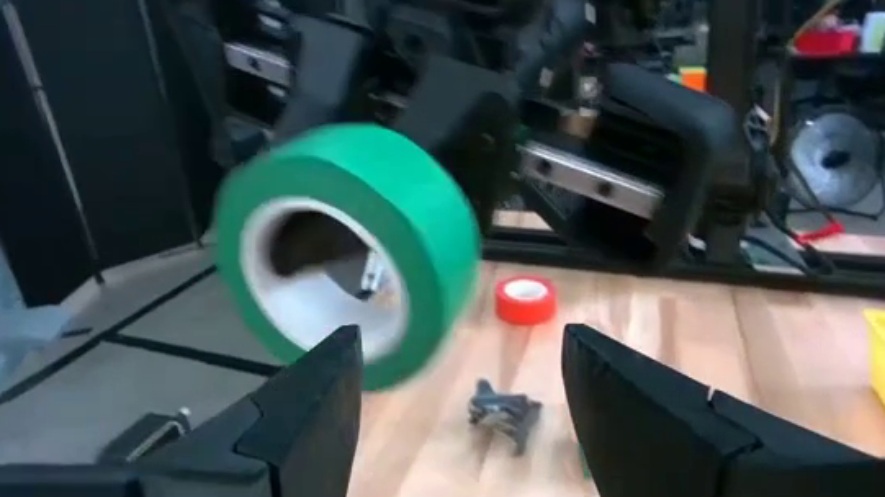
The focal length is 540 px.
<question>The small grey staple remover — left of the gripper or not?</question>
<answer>No</answer>
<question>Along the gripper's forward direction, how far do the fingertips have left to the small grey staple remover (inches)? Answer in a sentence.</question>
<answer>In the gripper's forward direction, the gap from the tips to the small grey staple remover measures 9.2 inches.</answer>
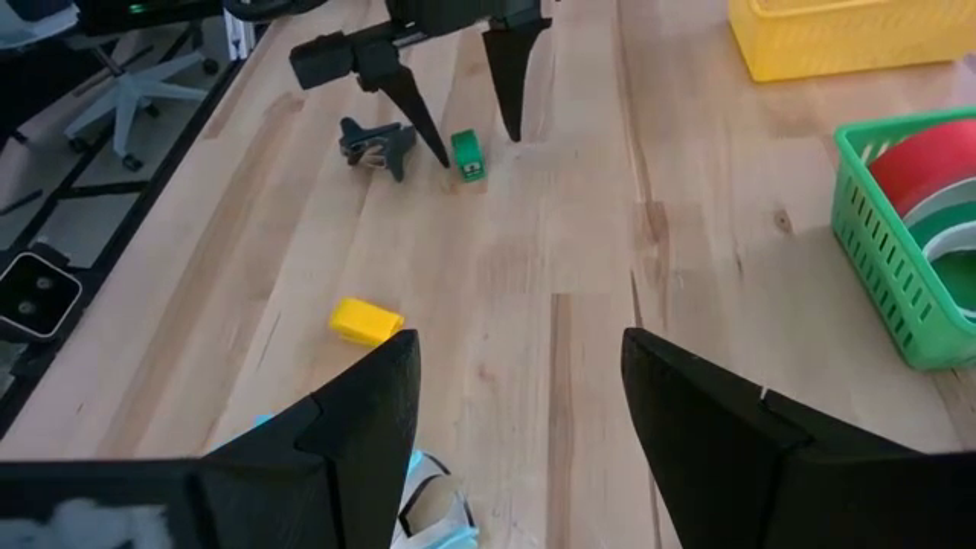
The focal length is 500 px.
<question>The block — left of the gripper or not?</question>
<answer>Yes</answer>
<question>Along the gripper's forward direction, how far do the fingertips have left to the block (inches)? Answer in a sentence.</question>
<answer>In the gripper's forward direction, the gap from the tips to the block measures 9.5 inches.</answer>
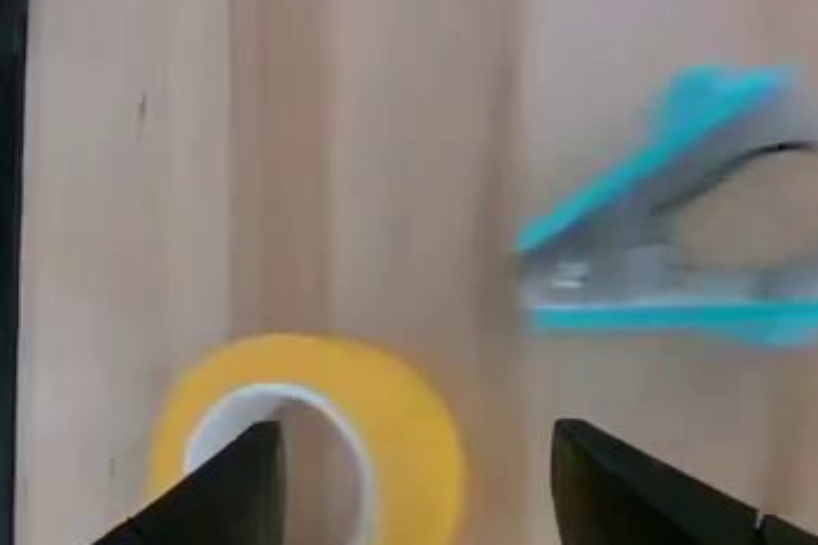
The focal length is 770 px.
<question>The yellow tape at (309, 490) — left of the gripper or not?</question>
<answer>Yes</answer>
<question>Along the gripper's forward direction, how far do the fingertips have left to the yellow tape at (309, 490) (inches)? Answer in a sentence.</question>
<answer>In the gripper's forward direction, the gap from the tips to the yellow tape at (309, 490) measures 2.0 inches.</answer>
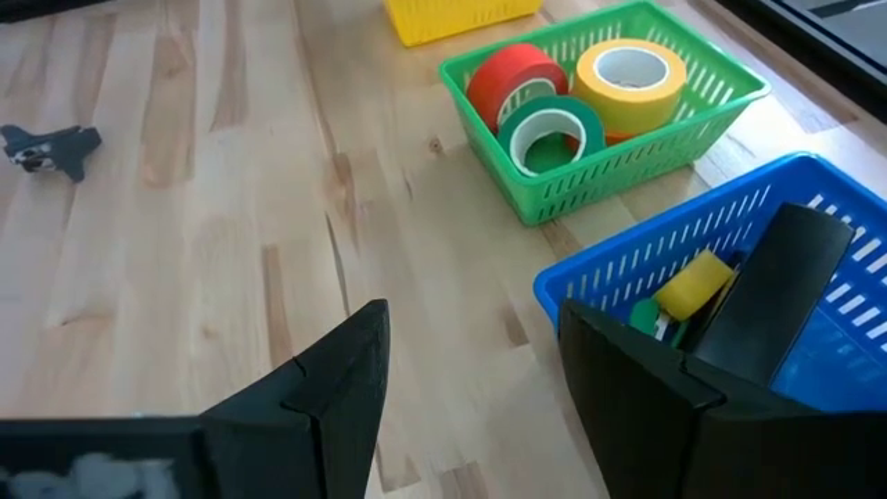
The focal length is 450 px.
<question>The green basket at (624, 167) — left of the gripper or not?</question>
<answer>No</answer>
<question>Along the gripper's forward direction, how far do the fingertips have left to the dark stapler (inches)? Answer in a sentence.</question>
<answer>In the gripper's forward direction, the gap from the tips to the dark stapler measures 2.5 inches.</answer>
